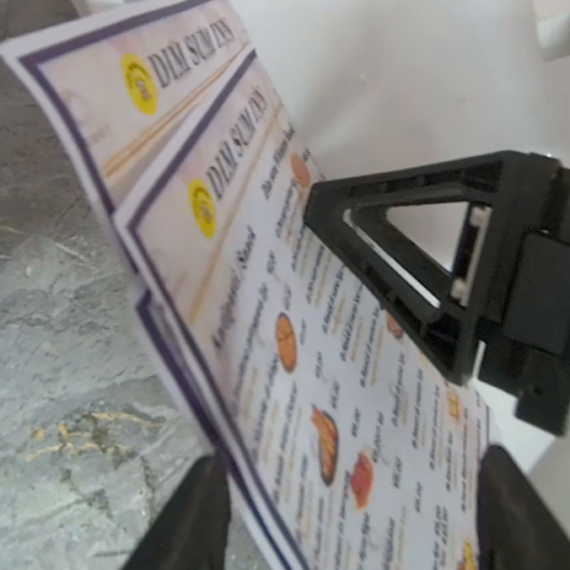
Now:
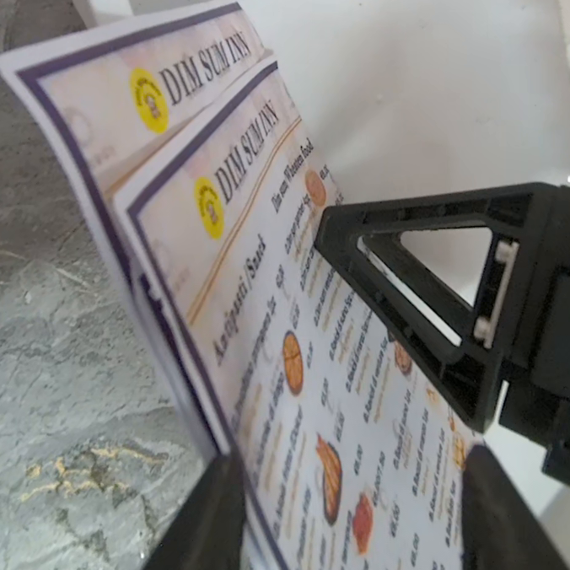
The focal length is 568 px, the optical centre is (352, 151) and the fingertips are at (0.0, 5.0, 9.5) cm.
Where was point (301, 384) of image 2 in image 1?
[295, 360]
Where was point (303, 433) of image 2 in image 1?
[299, 407]
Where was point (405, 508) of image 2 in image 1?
[406, 461]
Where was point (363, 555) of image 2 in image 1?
[363, 508]
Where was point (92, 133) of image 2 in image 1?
[88, 114]
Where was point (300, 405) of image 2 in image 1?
[295, 381]
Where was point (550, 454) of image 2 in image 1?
[521, 400]
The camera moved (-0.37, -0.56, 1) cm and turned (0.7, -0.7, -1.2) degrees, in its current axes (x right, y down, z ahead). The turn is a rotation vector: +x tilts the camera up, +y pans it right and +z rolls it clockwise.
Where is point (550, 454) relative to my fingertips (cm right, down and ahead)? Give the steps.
Match in image 1: (521, 400)
Lens distortion: small
With the camera's turn undone = (521, 400) rotated by (-0.7, 0.7, 1.2) degrees = (524, 413)
Shift in y = 413 − 454 = -41 px
Pixels from centre = 413 − 151 = 262 px
Depth = (focal length × move down − pixels from centre × move ahead) ÷ shift = (568 × (-0.56) − 262 × 1) ÷ (-41) = (-318.08 − 262) ÷ (-41) = -580.08 ÷ (-41) = 14.1 cm
Right of the camera ≈ 4.9 cm
Down from the camera ≈ 7.1 cm
Offset = (right, down, depth) − fingertips = (4.9, 7.1, 14.1) − (0.0, 5.0, 9.5) = (4.9, 2.1, 4.6) cm
Would closing now pinch that exact spot? no
